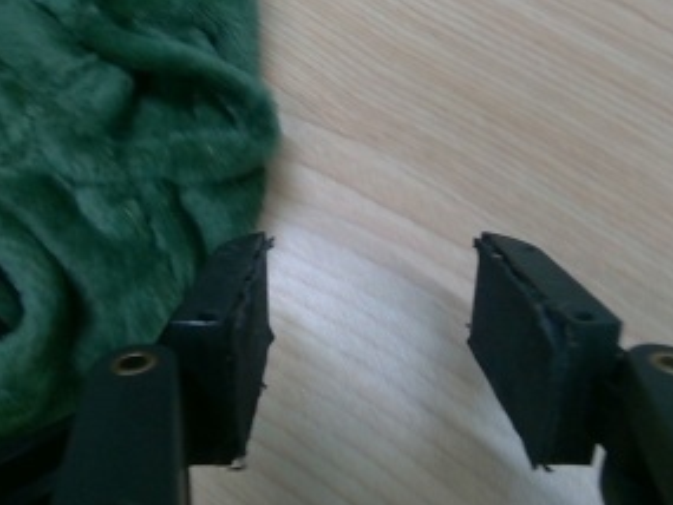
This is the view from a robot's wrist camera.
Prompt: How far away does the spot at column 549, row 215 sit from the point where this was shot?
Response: Around 13.5 cm.

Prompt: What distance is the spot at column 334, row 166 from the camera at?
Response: 14.2 cm, roughly.

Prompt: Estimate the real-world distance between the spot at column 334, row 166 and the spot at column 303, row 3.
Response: 6.1 cm

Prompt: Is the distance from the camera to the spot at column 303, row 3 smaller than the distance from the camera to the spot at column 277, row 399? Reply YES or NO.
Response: NO

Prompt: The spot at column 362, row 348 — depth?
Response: Maybe 12.4 cm.

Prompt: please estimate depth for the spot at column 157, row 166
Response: It's roughly 12.7 cm from the lens.

